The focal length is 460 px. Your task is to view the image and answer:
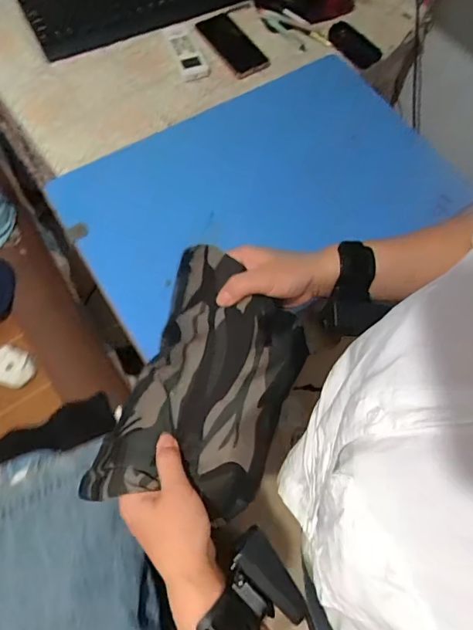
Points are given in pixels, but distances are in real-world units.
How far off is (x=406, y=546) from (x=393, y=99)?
1.13 m

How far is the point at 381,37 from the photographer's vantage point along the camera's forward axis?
923mm

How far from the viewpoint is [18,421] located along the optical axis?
0.94 metres

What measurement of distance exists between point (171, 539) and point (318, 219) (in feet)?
3.02

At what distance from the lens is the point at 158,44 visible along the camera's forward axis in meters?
0.92

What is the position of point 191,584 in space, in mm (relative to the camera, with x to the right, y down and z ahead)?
(-33, 195, 336)

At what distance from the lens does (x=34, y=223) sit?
1256mm

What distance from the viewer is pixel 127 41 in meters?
0.91

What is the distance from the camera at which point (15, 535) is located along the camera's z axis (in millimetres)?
521

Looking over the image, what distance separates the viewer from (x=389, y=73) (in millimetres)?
1017

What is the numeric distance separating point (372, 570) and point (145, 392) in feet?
0.84

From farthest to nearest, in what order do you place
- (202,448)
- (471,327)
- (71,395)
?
(71,395) → (202,448) → (471,327)

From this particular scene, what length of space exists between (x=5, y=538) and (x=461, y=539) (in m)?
0.50

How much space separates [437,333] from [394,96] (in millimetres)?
1023

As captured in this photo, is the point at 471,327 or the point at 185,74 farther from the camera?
the point at 185,74

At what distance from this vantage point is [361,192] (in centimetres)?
112.4

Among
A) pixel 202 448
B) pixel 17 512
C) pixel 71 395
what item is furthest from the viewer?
pixel 71 395

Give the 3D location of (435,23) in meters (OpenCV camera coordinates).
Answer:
(0.410, -0.601, 0.956)

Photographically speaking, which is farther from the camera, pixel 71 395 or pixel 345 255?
pixel 71 395

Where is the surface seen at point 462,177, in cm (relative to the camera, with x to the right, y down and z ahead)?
(52.1, -31.8, 106.9)

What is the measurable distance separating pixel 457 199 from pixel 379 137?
0.27 meters

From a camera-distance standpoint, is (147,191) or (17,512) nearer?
(17,512)

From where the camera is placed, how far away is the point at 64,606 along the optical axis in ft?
1.56
